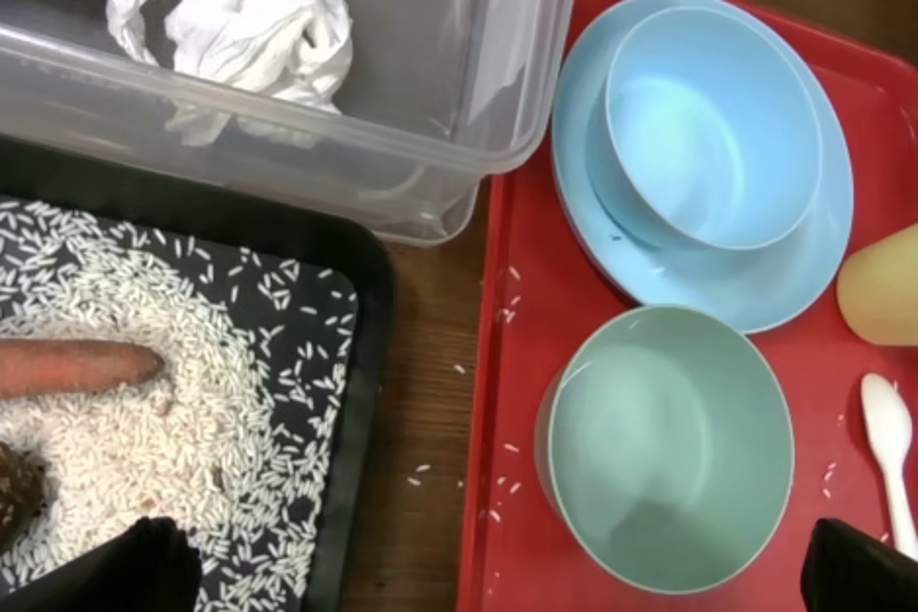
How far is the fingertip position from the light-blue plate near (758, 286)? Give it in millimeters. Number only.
287
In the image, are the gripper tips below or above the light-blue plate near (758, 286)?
below
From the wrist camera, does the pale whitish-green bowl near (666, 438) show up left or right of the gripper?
right
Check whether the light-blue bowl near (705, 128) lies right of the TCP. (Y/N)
Y
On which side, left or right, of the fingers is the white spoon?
right
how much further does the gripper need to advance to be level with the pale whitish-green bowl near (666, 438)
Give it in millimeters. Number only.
186
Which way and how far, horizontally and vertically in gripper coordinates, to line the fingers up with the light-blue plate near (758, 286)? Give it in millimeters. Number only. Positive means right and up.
(139, -58)
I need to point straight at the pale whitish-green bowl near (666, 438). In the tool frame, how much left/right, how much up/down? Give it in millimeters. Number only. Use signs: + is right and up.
(83, -115)
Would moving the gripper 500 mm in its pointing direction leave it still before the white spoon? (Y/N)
N
